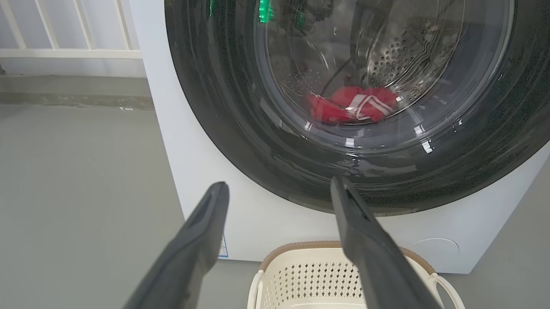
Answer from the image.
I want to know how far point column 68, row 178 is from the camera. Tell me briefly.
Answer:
I'd estimate 753 mm.
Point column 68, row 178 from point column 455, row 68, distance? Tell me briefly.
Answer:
Roughly 931 mm in a straight line.
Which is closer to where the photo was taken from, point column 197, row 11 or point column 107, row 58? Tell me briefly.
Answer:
I'd say point column 197, row 11.
